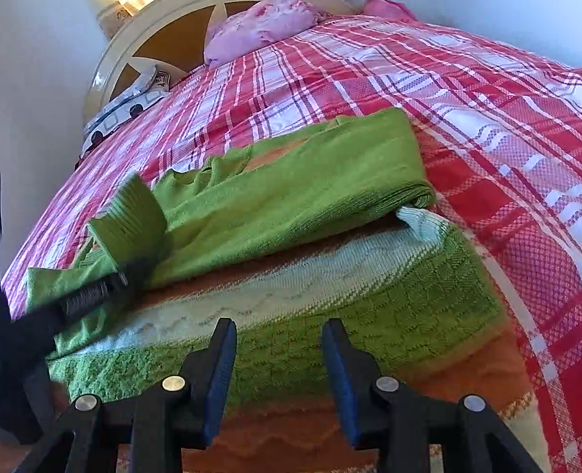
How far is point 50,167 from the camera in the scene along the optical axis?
1731mm

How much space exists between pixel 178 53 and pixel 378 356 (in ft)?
6.056

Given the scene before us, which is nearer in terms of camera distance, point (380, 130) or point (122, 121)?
point (380, 130)

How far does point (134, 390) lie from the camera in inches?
5.64

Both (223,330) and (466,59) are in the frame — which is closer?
(223,330)

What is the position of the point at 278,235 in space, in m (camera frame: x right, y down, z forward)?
(-0.007, -0.001, 0.175)

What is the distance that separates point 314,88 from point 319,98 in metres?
0.037

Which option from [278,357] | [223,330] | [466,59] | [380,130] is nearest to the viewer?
[223,330]

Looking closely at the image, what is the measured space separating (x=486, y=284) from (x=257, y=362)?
0.108 meters

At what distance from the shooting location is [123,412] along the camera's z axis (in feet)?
0.197

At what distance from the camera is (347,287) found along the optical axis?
0.143 metres

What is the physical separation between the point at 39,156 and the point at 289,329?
2538 millimetres

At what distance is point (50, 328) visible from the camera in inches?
3.86

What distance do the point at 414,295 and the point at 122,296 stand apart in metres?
0.189

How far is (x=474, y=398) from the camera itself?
64 mm

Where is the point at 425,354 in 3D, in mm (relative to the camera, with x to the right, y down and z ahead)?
(53, 45, 103)

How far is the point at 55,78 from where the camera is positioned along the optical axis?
134.0 centimetres

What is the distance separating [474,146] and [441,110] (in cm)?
7.6

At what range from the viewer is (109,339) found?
189mm

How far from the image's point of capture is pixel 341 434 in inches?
3.79

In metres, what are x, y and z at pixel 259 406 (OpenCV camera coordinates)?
(-0.013, 0.074, 0.116)

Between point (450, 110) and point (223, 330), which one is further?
point (450, 110)

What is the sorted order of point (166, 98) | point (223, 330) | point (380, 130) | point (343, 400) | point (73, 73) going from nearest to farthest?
point (343, 400), point (223, 330), point (380, 130), point (166, 98), point (73, 73)
